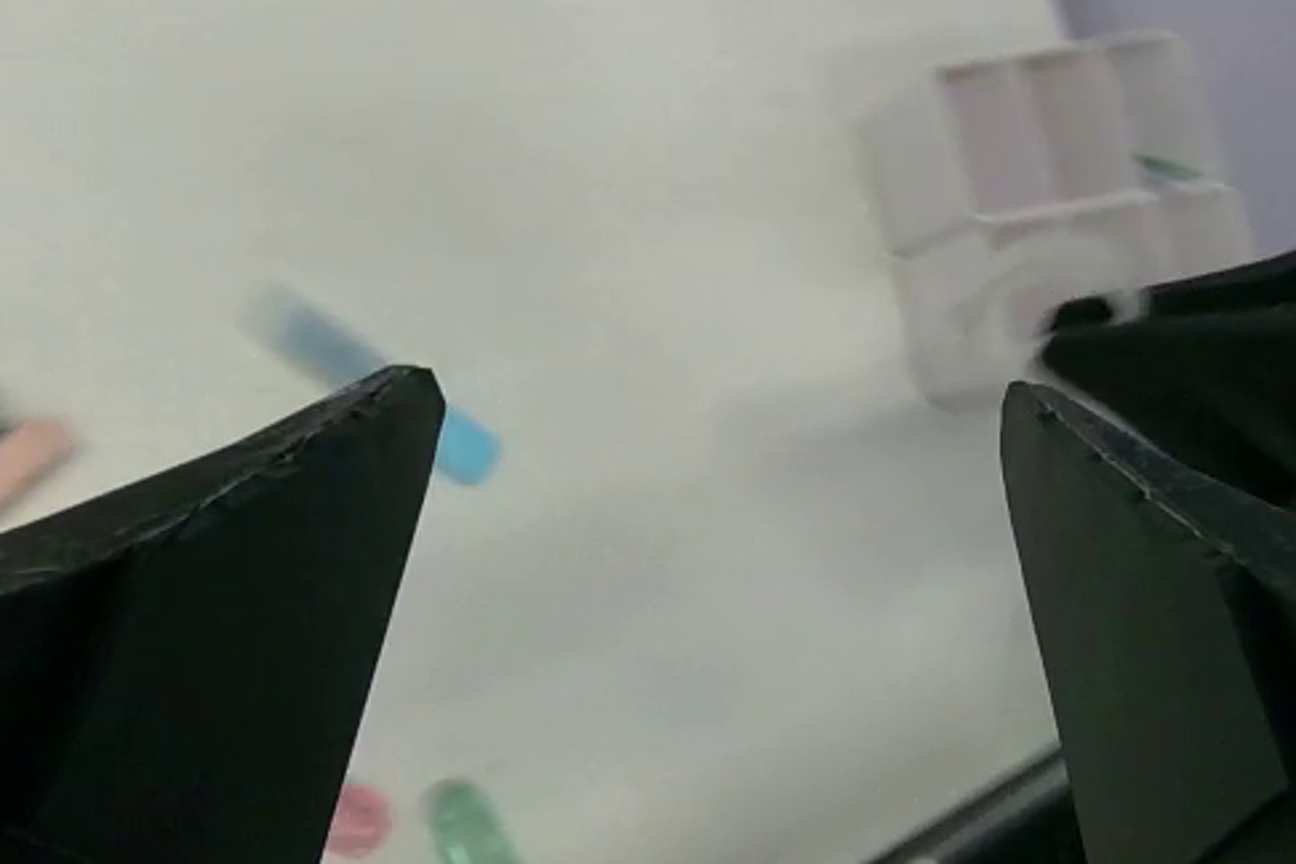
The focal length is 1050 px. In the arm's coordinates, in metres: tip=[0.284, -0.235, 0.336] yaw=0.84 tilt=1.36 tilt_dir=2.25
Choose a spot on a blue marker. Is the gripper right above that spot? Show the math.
Blue marker: at (302, 332)
Going straight down, the gripper lands at: (233, 610)
Error right in the image ≈ 0.002 m
Error up in the image ≈ 0.107 m
Image right, in the arm's axes = (cos(yaw), sin(yaw)) = (cos(0.84), sin(0.84)) = (0.667, 0.745)
Image up, in the arm's axes = (-sin(yaw), cos(yaw)) = (-0.745, 0.667)
Move = error right × image right + error up × image up = 0.002 × (0.667, 0.745) + 0.107 × (-0.745, 0.667) = (-0.078, 0.073) m
New position = tip + move = (0.284, -0.235) + (-0.078, 0.073) = (0.206, -0.162) m
Length of the move = √((-0.078)² + 0.073²) = 0.107 m
Lined up (within 0.02 m)? 0.107 ≥ 0.02, so no
